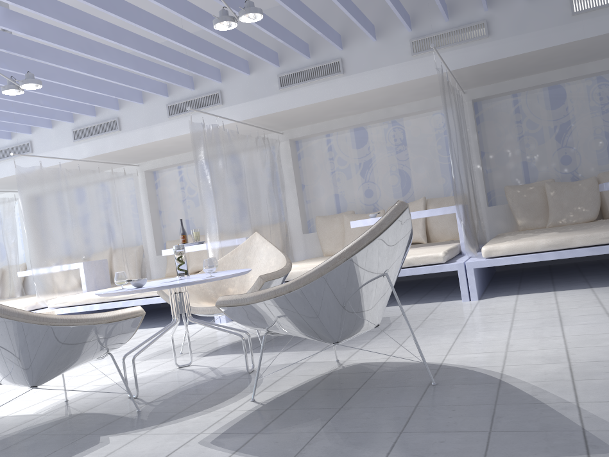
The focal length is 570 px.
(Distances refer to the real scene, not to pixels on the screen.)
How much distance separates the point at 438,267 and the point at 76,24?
3.29 m

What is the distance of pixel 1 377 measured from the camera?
2433 millimetres

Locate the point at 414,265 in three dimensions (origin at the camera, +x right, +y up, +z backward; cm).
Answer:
(87, -29, -447)

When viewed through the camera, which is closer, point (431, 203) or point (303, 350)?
point (303, 350)

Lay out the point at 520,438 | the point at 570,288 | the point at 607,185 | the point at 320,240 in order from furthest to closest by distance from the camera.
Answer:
1. the point at 320,240
2. the point at 607,185
3. the point at 570,288
4. the point at 520,438

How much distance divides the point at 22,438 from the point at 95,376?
1.13m

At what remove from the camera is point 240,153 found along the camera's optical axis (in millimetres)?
5870

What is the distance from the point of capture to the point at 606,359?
2.28 metres

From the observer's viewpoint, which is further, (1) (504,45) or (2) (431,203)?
(2) (431,203)

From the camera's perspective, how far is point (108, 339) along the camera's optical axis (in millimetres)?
2455

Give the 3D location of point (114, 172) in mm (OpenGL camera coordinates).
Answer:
(-2465, 720, -7436)

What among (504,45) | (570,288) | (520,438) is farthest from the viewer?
(504,45)

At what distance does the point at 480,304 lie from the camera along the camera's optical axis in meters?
4.08

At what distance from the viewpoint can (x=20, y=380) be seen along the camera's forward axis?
2.37 metres

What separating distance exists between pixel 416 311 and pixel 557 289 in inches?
42.5

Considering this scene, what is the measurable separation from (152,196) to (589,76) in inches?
220

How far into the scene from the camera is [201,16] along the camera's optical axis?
4595mm

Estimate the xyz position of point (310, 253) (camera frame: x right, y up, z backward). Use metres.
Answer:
(0.08, -0.31, -6.97)

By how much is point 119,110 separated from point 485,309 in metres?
4.88

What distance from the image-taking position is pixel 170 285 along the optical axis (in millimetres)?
2684

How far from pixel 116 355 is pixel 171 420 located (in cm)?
205

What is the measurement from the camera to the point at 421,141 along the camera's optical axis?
21.7ft

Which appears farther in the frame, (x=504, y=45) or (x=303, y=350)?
(x=504, y=45)
